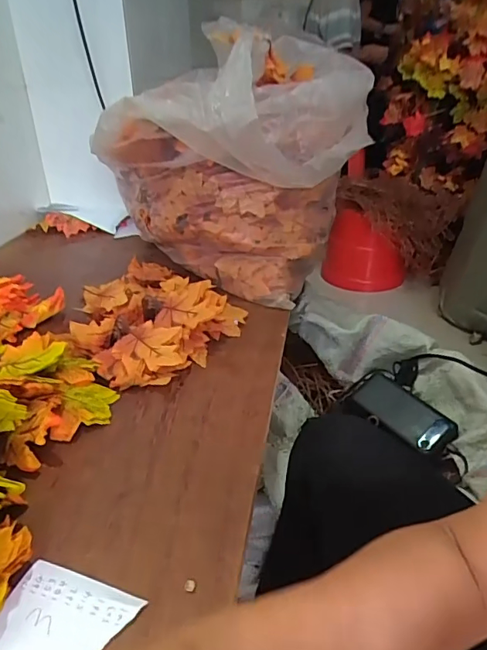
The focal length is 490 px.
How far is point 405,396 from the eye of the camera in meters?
0.772

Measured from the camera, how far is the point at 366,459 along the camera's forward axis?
1.505 ft

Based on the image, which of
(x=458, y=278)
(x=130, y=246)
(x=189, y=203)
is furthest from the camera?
(x=458, y=278)

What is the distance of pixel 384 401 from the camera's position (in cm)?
76.6

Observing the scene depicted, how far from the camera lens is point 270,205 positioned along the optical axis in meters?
0.776

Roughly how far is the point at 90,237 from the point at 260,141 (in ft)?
1.887

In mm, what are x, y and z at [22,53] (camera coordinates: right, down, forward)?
(-519, -637, 1137)

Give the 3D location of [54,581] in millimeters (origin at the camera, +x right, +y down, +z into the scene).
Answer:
(-144, 195, 370)

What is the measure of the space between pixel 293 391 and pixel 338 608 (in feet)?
1.726

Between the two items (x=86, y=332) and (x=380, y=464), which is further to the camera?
(x=86, y=332)

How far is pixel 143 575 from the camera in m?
0.375

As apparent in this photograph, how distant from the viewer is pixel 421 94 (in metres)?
1.784

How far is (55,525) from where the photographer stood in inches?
16.46

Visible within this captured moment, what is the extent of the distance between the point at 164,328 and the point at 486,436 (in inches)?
18.34

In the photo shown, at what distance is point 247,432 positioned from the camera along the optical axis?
0.513m

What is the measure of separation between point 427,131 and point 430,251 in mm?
466

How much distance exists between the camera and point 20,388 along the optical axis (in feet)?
1.519

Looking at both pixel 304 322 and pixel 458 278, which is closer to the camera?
pixel 304 322

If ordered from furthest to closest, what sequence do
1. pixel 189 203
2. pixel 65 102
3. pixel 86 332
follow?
pixel 65 102 > pixel 189 203 > pixel 86 332

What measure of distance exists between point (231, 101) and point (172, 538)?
555 millimetres

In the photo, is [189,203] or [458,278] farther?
[458,278]

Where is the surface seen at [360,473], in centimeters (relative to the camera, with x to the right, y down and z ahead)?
(10.9, 13.8, 45.2)

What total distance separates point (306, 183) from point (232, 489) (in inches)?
19.54
